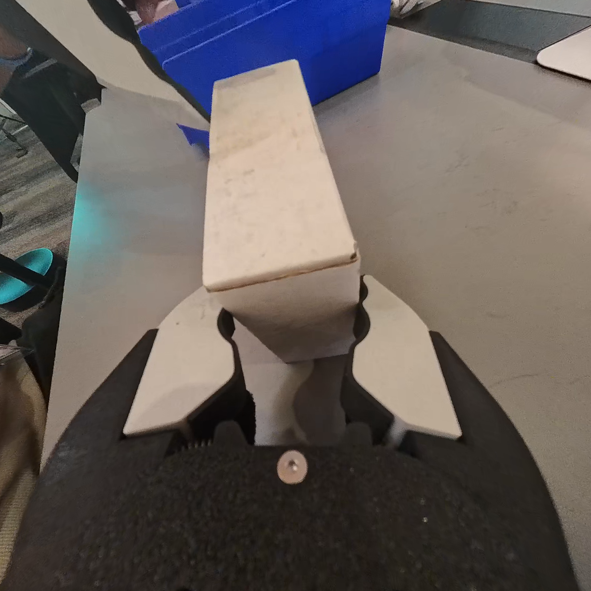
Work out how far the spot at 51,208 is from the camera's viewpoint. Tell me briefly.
Around 1832mm.
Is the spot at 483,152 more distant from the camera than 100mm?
Yes.
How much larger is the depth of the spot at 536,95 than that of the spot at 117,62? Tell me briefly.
I'd say 138mm.
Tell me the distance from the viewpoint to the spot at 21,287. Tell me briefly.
About 1298mm.
